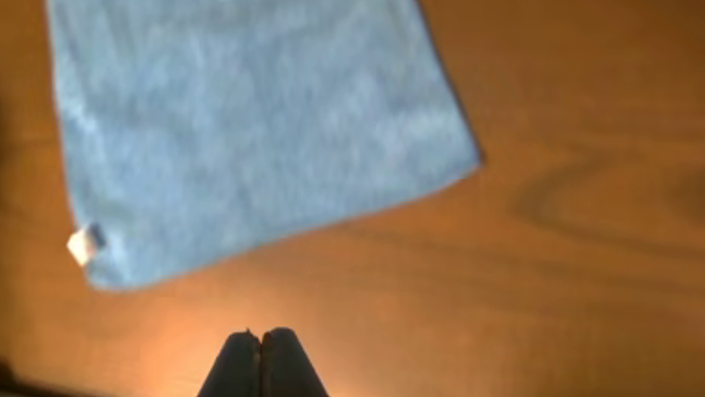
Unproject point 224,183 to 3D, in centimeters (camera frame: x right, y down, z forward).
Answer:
(-9.6, -1.1, 43.8)

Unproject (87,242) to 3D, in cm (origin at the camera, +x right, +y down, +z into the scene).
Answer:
(-20.9, 3.6, 45.0)

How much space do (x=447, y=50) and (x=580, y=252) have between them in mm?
154

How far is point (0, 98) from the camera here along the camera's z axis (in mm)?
482

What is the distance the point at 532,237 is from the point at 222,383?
0.35 metres

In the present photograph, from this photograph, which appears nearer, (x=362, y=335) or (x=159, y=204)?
(x=362, y=335)

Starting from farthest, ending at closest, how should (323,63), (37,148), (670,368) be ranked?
(37,148) → (323,63) → (670,368)

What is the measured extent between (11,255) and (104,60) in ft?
0.60

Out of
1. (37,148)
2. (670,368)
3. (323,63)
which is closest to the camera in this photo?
(670,368)

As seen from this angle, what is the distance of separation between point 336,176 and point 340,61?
0.271ft

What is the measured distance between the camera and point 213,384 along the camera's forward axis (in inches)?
2.92

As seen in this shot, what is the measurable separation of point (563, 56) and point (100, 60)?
1.140 ft

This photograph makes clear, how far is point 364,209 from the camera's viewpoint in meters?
0.42

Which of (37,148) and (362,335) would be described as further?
(37,148)

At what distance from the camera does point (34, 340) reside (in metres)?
0.46

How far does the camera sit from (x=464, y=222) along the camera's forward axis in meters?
0.41

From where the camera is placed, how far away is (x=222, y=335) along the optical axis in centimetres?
43.1

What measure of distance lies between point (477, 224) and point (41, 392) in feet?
1.17

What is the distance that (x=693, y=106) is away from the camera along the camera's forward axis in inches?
15.50

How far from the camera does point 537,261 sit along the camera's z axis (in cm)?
40.1

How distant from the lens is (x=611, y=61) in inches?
15.87

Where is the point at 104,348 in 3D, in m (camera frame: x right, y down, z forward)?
(-0.191, 0.116, 0.445)

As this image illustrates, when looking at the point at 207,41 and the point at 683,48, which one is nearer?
the point at 683,48
